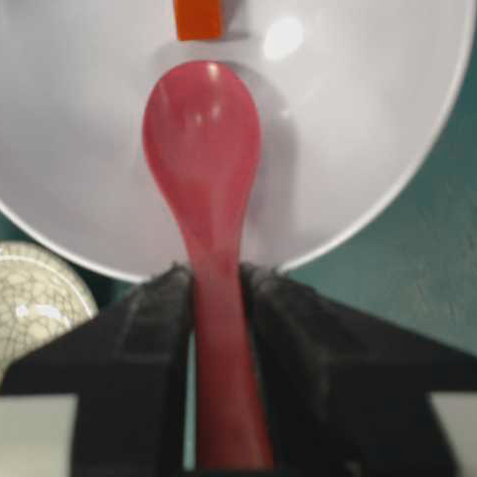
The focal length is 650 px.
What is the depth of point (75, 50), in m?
0.225
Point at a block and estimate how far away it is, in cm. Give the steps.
Position in the image: (198, 18)
Opposite edges: (175, 21), (223, 19)
Size in the image = √((223 - 175)² + (21 - 19)²) = 48 px
Real size ≈ 1.6 cm
Distance = focal length · real size / size in the image = 650 · 1.6 / 48 = 21.7 cm
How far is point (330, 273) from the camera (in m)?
0.264
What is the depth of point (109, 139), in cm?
22.9
